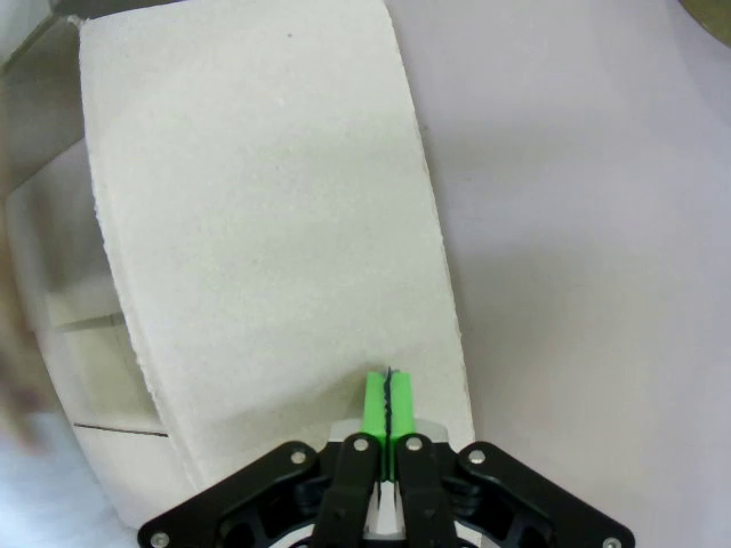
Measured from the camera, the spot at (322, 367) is 0.142 meters away.
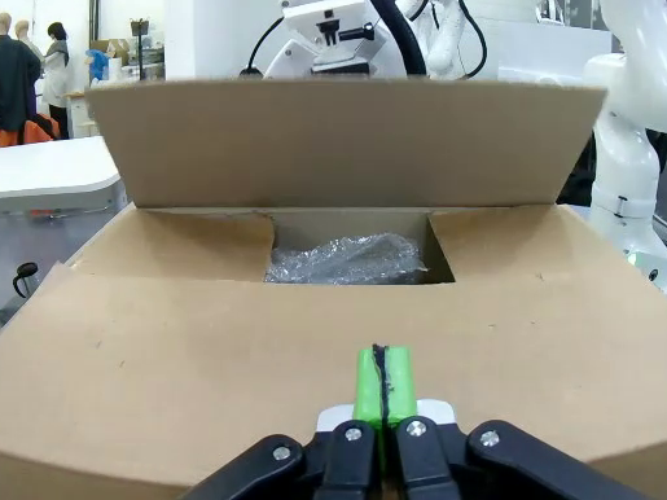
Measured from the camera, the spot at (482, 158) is 0.310 meters away.
